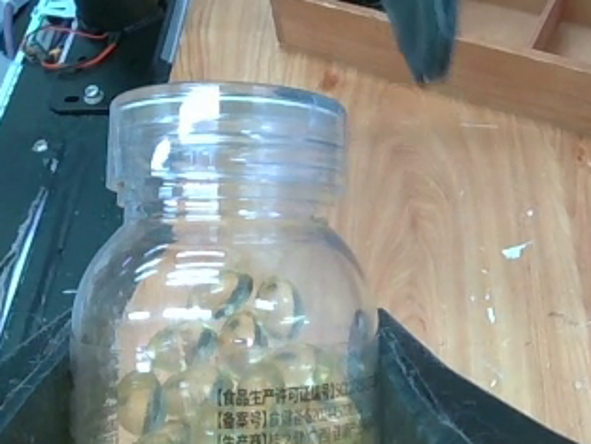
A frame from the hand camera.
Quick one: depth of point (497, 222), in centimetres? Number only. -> 42.3
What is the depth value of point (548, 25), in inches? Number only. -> 18.2
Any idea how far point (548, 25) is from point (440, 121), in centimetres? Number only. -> 8.7
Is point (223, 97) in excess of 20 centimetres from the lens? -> no
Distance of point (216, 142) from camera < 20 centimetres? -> yes
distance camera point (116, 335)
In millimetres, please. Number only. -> 101
